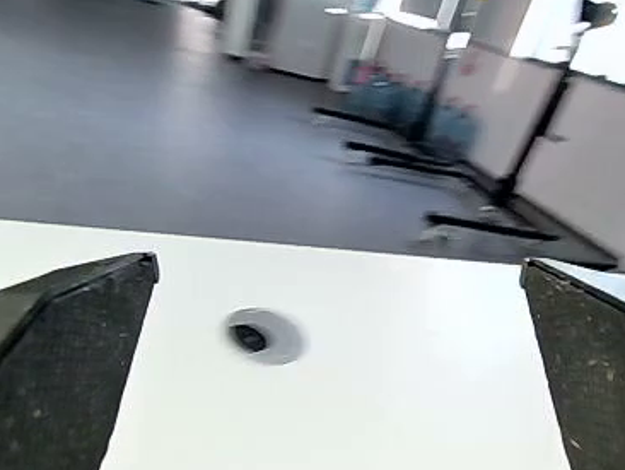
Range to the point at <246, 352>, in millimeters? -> about 333 mm
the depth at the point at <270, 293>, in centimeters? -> about 39.8 cm
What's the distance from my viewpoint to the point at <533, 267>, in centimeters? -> about 9.2 cm
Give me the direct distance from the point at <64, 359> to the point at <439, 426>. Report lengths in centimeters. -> about 28.5 cm
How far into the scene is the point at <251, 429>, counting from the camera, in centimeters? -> about 28.0 cm
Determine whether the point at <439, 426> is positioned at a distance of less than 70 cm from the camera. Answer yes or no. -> yes
